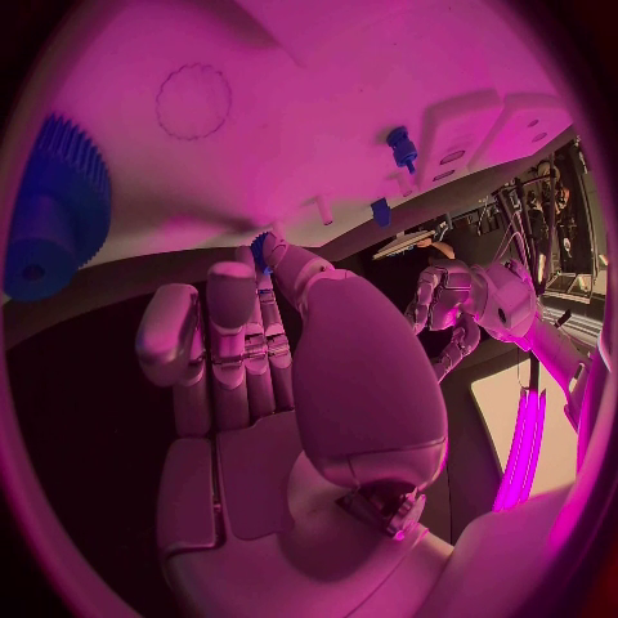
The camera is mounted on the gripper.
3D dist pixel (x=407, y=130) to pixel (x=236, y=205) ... 11 cm
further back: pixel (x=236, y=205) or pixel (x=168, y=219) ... pixel (x=236, y=205)
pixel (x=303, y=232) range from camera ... 20 cm
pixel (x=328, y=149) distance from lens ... 8 cm
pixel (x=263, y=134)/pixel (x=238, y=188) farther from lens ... pixel (x=238, y=188)
